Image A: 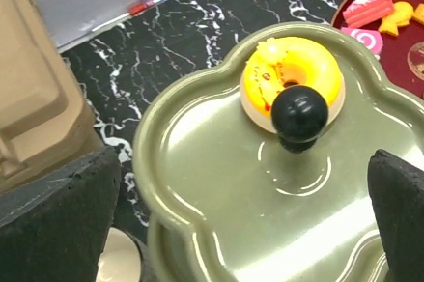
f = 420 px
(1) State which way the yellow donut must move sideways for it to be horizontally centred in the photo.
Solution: left
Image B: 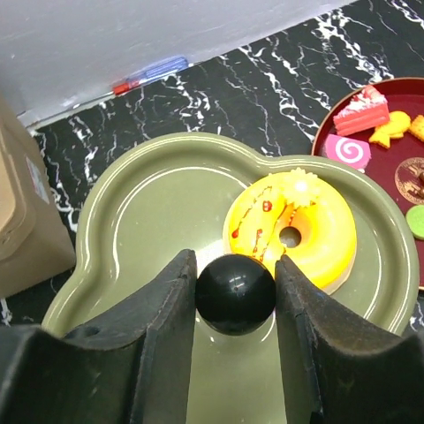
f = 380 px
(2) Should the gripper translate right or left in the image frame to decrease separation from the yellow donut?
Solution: right
